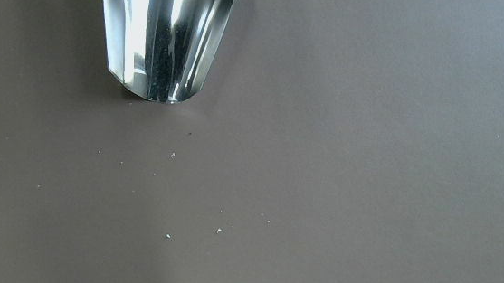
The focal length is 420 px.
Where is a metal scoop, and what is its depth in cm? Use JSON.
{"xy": [166, 12], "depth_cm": 29.6}
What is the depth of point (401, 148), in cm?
32.0
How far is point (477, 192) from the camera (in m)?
0.32
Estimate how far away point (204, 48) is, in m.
0.30
